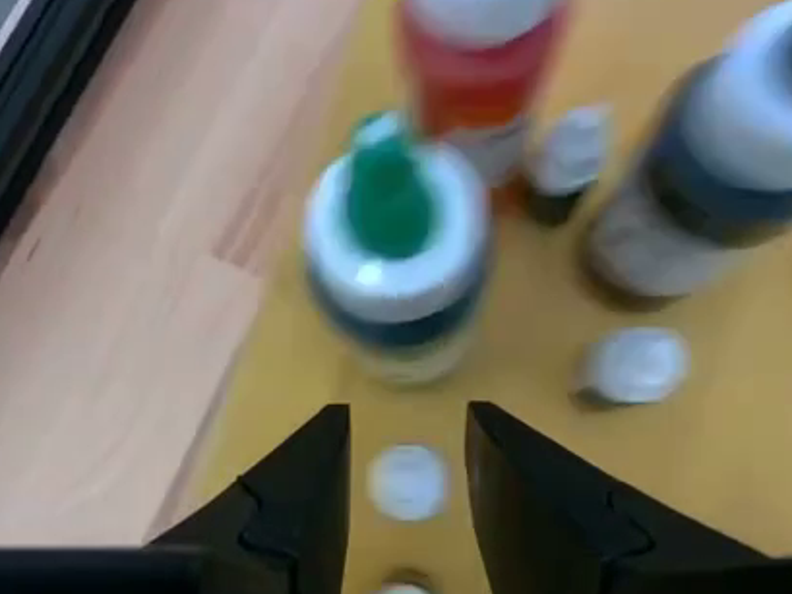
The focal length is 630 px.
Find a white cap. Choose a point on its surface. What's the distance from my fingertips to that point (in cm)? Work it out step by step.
Where the fingertips would meet: pixel (413, 435), depth ≈ 11.0 cm
White cap: pixel (477, 8), depth ≈ 10.8 cm
Forward = object depth − fingertip depth = 10.8 − 11.0 = -0.2 cm
Right of the fingertips ≈ 1.1 cm
Down from the fingertips ≈ -7.4 cm
Distance = √(forward² + right² + down²) = √((-0.2)² + 1.1² + (-7.4)²) = 7.5 cm
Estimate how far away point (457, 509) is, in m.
0.17
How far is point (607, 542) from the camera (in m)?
0.06
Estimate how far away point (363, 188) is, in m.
0.08
